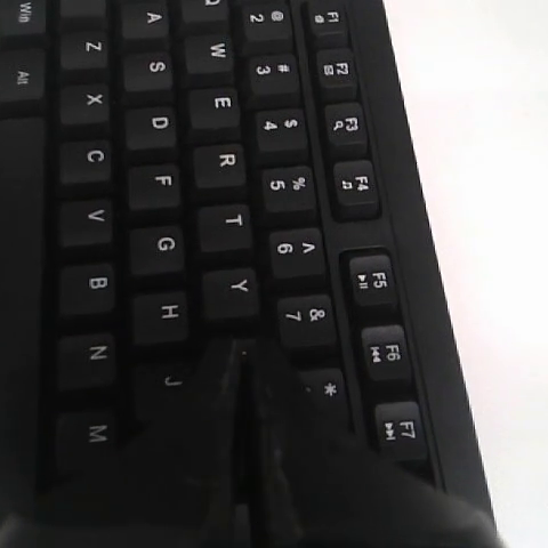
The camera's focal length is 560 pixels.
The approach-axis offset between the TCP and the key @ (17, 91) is 76 mm.
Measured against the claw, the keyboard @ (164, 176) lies left.
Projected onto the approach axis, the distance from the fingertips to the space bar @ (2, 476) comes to 9 mm.
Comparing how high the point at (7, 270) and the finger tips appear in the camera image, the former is higher.
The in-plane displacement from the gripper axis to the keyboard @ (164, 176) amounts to 21 mm left and 37 mm up.
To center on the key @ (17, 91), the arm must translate left.
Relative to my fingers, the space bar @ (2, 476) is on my left.
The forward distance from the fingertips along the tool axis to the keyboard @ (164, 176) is 58 mm.
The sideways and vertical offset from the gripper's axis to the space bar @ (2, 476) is 57 mm left and 25 mm down.
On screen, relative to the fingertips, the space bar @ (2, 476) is lower.
